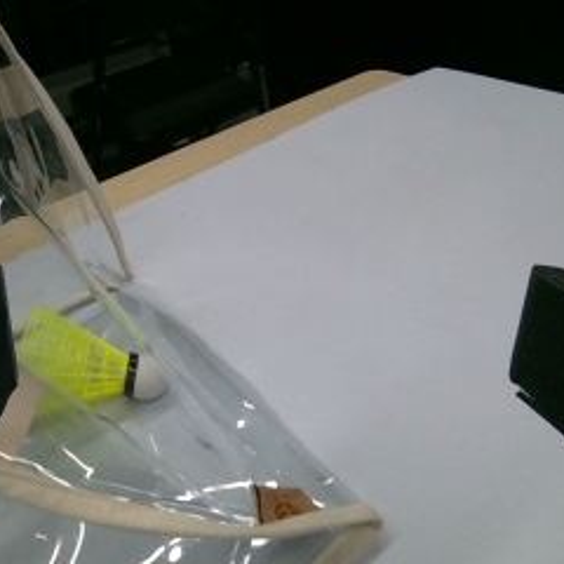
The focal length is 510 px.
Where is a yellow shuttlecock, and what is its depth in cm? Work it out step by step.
Location: (102, 372)
Endpoints: (75, 397), (102, 340)
Span in the image = √((102 − 75)² + (397 − 340)²) = 63 px
True span ≈ 3.6 cm
Distance from the camera = focal length × true span ÷ span in the image = 510 × 3.6 ÷ 63 = 29.1 cm
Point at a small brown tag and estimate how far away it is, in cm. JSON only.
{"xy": [285, 501], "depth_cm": 22.1}
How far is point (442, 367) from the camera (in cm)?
29.6
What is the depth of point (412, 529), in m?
0.229
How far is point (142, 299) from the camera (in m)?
0.363
